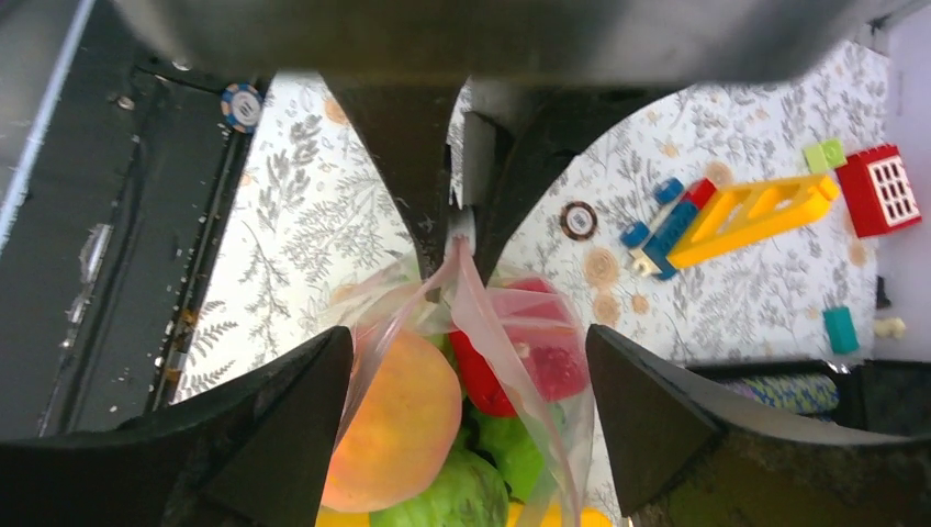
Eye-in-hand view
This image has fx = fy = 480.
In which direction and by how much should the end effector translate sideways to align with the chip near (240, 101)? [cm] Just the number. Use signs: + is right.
-19.1
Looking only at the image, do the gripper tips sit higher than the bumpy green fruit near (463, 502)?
yes
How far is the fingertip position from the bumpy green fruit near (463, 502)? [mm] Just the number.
122
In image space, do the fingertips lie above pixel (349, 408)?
yes
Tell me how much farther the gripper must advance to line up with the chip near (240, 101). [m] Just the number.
0.278
